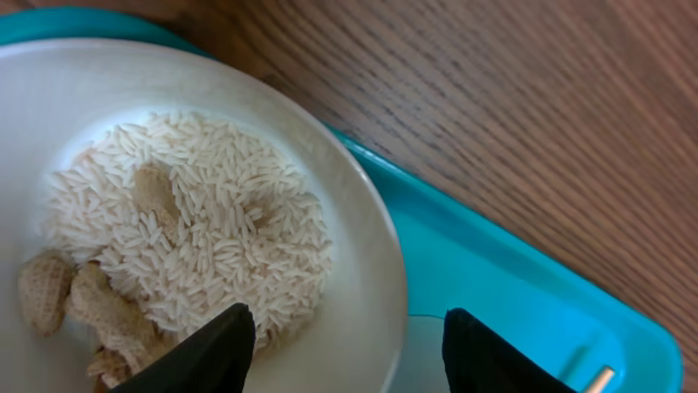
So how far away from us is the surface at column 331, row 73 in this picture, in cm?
12.1
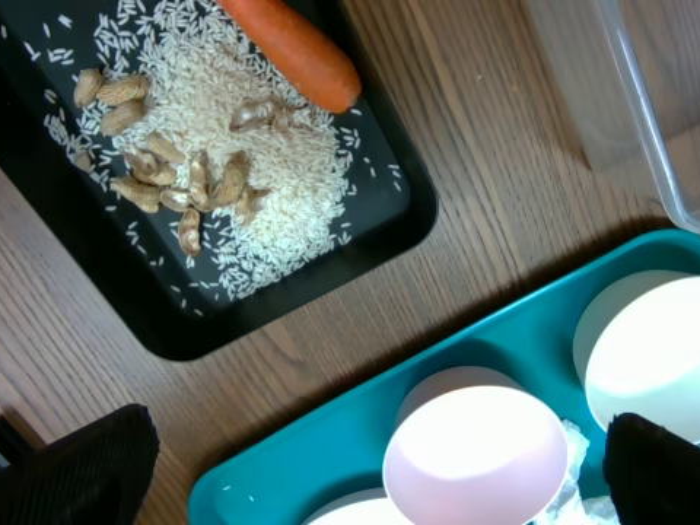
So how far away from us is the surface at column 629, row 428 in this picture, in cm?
8.4
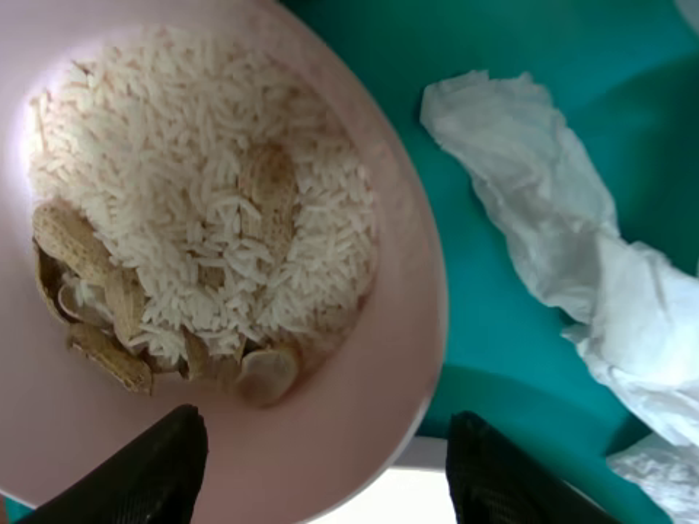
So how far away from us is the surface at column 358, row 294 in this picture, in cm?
11.9
